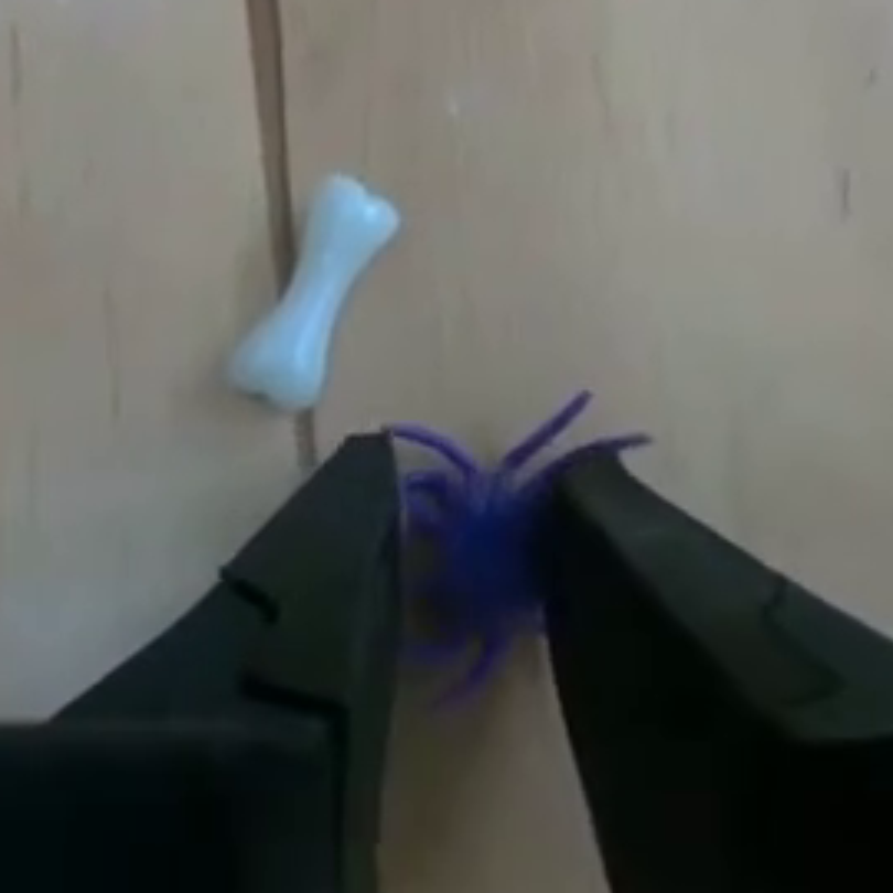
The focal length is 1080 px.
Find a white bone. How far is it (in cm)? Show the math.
Location: (279, 362)
Edge pixels: (264, 398), (369, 188)
Apparent size = sqrt((369 - 264)^2 + (398 - 188)^2) = 235 px
True size: about 2.3 cm
Distance = focal length * true size / apparent size = 1080 * 2.3 / 235 = 10.6 cm
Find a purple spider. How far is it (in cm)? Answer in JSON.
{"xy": [471, 507], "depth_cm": 10.1}
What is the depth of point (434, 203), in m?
0.109
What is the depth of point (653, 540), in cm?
8.2
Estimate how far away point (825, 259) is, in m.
0.111
